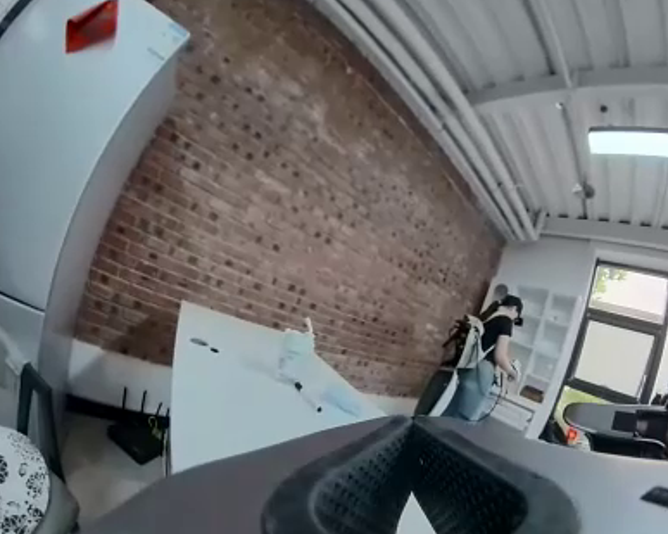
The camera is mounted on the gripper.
Along the viewing direction, how far away is the spot at x=484, y=279?
2.8m.
Report the depth difference of the spot at x=556, y=306 with respect to the spot at x=309, y=244.
I'd say 0.4m.
Which is nearer to us in this shot, the spot at x=278, y=130 or the spot at x=516, y=209?
It's the spot at x=278, y=130.
How far is the spot at x=278, y=130 from the spot at x=484, y=279?
Somewhere around 2.7m.
